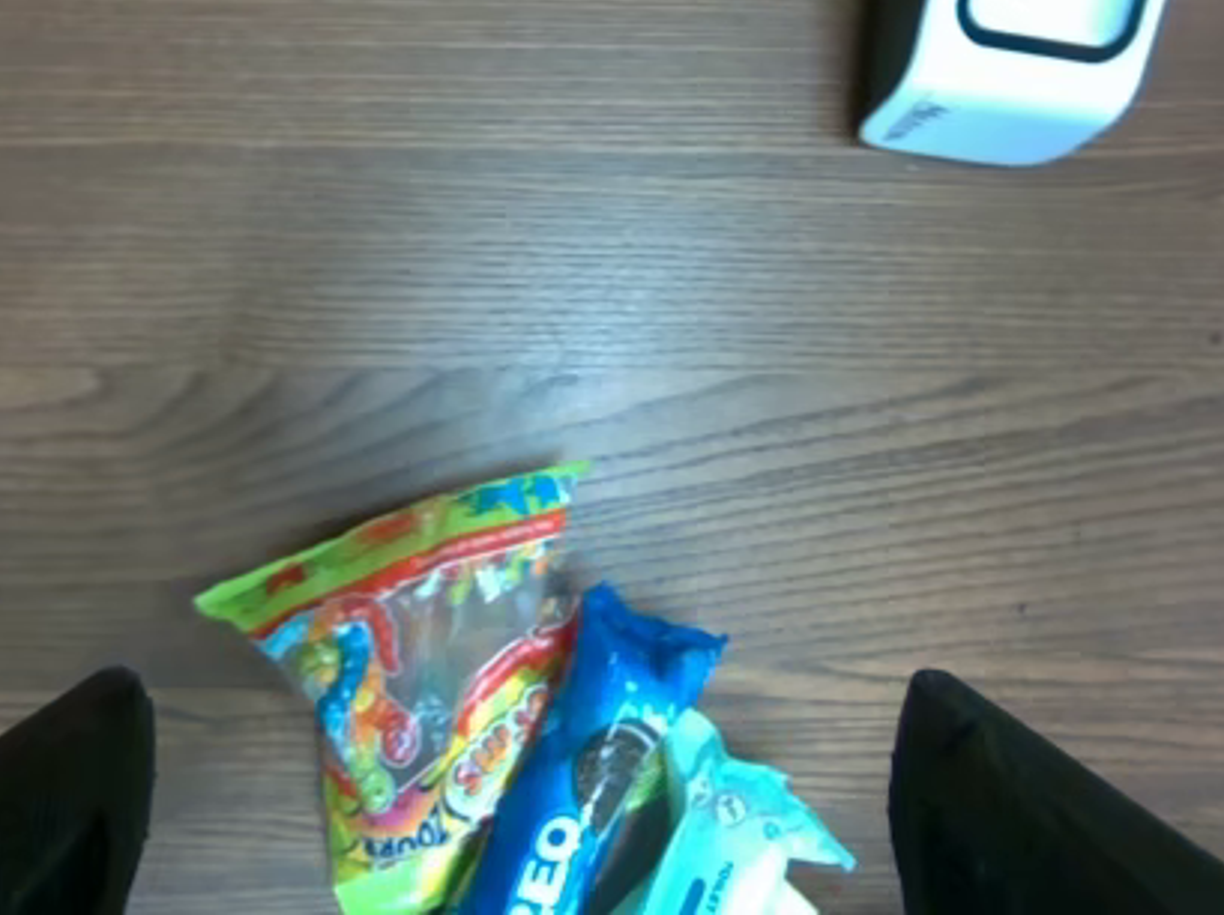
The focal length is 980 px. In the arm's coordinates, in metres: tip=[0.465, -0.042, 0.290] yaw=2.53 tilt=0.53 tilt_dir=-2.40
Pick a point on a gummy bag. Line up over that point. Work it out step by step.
Gummy bag: at (408, 617)
Spot straight below the gripper: (414, 519)
Error right in the image ~ -0.001 m
Error up in the image ~ -0.033 m
Image right, in the arm's axes = (cos(yaw), sin(yaw)) = (cos(2.53), sin(2.53)) = (-0.819, 0.574)
Image up, in the arm's axes = (-sin(yaw), cos(yaw)) = (-0.574, -0.819)
Move = error right * image right + error up * image up = -0.001 * (-0.819, 0.574) + (-0.033) * (-0.574, -0.819) = (0.020, 0.026) m
New position = tip + move = (0.465, -0.042) + (0.020, 0.026) = (0.485, -0.016) m
Length of the move = sqrt(0.020**2 + 0.026**2) = 0.033 m
Lined up before moving (within 0.02 m)? 0.033 >= 0.02, so no
